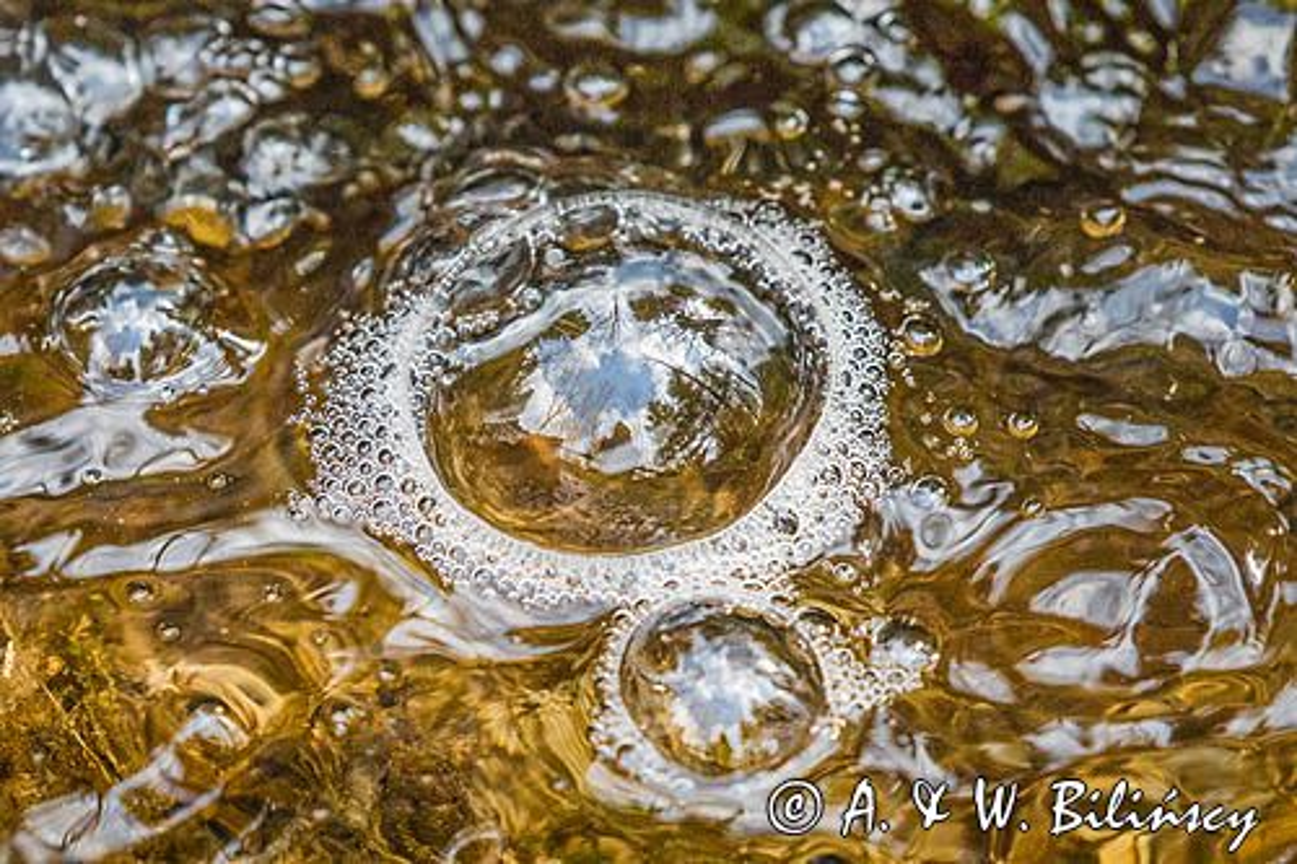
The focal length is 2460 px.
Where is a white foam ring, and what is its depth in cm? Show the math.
Pixel: (527, 569)
Edge pixels: (315, 455), (885, 382)
Size in pixels = √((885 - 315)² + (455 - 382)²) = 575 px
Actual size ≈ 7.0 cm
Distance = focal length × actual size / size in pixels = 2460 × 7.0 / 575 = 29.9 cm
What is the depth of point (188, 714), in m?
0.280
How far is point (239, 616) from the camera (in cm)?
28.7
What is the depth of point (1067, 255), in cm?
31.1
